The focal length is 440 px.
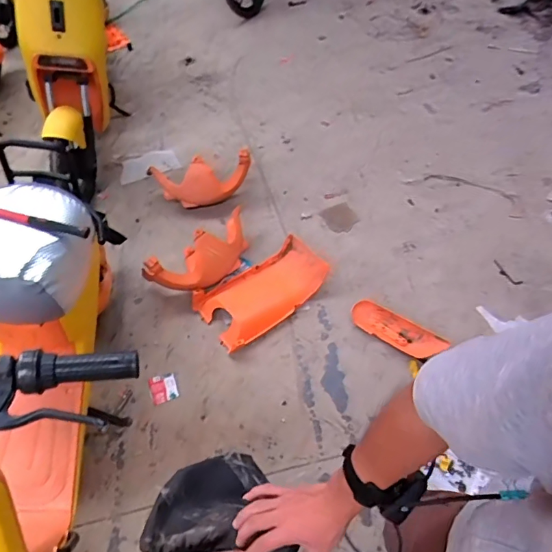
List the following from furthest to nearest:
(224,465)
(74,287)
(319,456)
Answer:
(319,456), (74,287), (224,465)

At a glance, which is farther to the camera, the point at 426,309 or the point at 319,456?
the point at 426,309

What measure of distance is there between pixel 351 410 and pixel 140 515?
70.3cm

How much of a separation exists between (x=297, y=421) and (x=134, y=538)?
574 mm

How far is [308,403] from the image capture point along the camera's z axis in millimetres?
1409

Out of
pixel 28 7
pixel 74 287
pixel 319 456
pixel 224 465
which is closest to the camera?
pixel 224 465

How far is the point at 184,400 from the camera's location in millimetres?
1434

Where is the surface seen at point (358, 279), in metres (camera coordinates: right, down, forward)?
(0.318, 0.017, 1.720)

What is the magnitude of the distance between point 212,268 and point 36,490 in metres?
0.88

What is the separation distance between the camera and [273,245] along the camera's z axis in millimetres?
1939

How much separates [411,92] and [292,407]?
6.724ft

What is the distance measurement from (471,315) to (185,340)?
40.57 inches

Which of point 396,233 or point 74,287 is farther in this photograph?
point 396,233

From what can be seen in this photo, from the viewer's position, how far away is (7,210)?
99.5cm

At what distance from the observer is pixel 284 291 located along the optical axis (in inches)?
63.50

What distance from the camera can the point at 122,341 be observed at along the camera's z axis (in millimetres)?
1601

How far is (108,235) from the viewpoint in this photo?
54.30 inches

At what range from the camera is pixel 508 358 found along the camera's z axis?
30.9 centimetres

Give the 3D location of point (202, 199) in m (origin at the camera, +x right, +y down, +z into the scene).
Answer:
(-0.326, -0.333, 1.931)

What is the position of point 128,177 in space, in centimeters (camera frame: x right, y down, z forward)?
(-71.9, -47.8, 212.4)

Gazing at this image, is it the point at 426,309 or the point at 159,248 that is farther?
the point at 159,248

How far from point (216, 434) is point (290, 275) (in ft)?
2.01

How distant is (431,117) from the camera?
252.2cm
